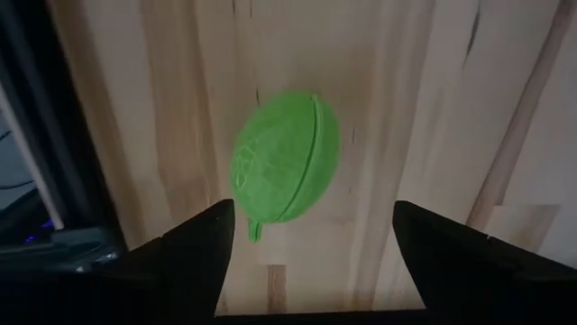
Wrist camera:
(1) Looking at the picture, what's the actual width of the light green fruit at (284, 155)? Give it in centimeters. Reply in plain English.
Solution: A gripper closing on the light green fruit at (284, 155) needs an opening of about 5.7 centimeters.
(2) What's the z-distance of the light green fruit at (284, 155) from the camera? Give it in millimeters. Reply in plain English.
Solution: Looking through the camera, the light green fruit at (284, 155) is about 125 millimeters away.
